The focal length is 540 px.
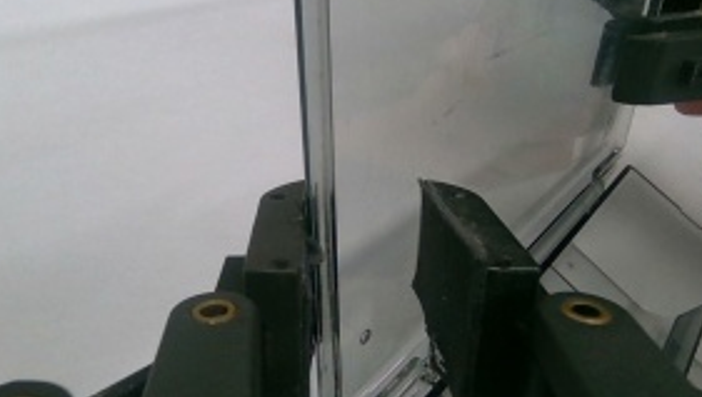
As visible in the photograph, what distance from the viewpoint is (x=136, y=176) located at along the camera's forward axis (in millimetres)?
177

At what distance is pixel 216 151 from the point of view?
199 mm

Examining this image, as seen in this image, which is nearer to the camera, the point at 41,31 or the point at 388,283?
the point at 388,283

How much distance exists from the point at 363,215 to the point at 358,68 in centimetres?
2.5

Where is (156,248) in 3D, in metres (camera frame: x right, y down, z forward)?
(-0.061, 0.016, 0.164)

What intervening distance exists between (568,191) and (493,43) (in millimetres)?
99

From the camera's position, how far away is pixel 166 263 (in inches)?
6.37

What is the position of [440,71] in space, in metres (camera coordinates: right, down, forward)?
(0.016, -0.023, 0.102)

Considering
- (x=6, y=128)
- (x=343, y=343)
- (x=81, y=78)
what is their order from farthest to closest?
(x=81, y=78) → (x=6, y=128) → (x=343, y=343)

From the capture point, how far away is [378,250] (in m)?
0.099

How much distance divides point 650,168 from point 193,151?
27.6 cm

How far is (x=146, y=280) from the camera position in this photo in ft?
0.510

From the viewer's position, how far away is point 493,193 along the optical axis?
0.151 m

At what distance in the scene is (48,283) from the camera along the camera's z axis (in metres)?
0.142

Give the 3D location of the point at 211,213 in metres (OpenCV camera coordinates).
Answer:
(-0.047, 0.005, 0.181)

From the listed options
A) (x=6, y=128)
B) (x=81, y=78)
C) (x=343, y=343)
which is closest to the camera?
(x=343, y=343)

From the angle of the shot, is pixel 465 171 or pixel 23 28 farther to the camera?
pixel 23 28

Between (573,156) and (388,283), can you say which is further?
(573,156)

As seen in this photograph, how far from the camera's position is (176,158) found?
0.189m

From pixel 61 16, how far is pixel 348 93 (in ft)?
0.586

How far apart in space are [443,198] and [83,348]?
4.05 inches

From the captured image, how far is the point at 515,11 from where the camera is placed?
0.126m
